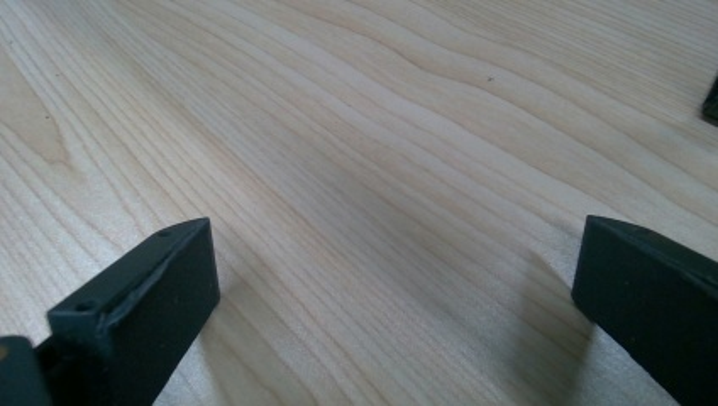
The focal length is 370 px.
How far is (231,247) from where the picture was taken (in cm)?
10.4

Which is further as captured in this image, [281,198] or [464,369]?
[281,198]

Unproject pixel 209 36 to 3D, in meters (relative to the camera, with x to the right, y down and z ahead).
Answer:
(-0.060, -0.067, 0.147)

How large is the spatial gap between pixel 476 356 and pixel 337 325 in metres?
0.035

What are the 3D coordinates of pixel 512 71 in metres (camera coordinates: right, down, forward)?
(0.057, -0.049, 0.136)

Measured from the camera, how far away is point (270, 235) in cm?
10.5

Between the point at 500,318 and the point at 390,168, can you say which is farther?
the point at 390,168

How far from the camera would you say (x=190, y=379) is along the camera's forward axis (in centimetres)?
7.9

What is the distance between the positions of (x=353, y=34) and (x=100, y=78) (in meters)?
0.096

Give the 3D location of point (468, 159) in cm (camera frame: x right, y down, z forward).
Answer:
(3.5, -1.4, 11.7)

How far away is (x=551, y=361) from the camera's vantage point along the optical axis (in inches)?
3.52

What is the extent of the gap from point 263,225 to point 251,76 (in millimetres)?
61

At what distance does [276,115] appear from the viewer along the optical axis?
12.6 cm

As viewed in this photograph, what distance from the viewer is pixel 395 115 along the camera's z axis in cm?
12.6

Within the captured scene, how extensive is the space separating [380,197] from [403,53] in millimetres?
64

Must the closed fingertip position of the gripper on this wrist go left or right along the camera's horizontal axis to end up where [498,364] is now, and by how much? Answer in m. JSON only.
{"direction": "right", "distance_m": 0.025}

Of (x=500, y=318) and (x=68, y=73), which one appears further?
(x=68, y=73)

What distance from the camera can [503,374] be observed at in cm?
8.8

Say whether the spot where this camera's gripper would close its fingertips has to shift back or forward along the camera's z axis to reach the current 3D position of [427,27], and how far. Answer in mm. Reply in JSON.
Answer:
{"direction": "forward", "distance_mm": 36}

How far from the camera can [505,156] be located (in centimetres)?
11.8

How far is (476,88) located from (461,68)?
0.037 ft

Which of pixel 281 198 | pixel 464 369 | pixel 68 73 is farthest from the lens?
pixel 68 73

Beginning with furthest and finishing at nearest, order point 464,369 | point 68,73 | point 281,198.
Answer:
point 68,73 → point 281,198 → point 464,369

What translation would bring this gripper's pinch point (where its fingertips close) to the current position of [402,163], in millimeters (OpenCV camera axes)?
(5, -19, 4)

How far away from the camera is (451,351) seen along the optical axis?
9.1cm

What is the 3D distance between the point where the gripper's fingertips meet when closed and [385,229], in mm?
7

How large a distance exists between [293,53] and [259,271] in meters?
0.087
